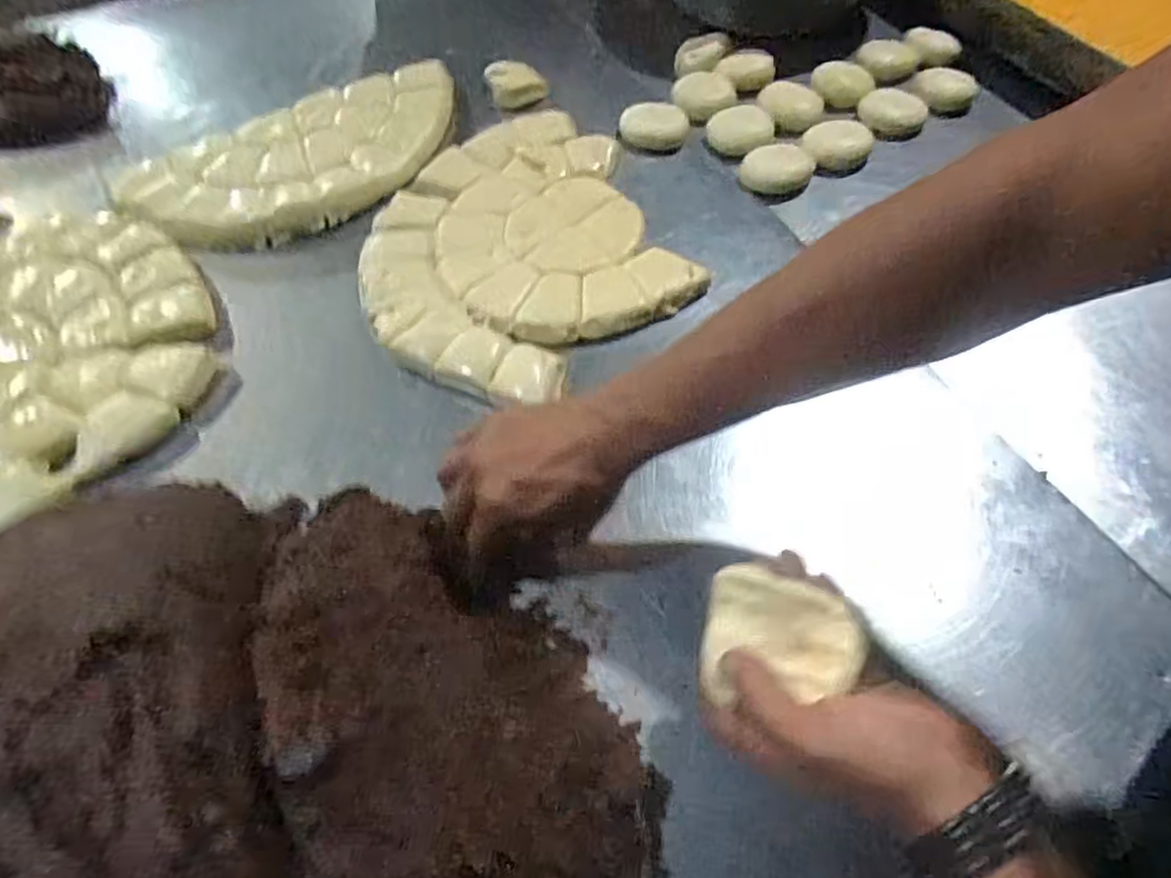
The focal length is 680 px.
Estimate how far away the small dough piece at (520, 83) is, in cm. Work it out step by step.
Edge pixels: (485, 85), (548, 85)
True size ≈ 6.4 cm
Size in the image = 548 - 485 = 63 px
Depth = focal length * true size / size in the image = 680 * 6.4 / 63 = 69.1 cm
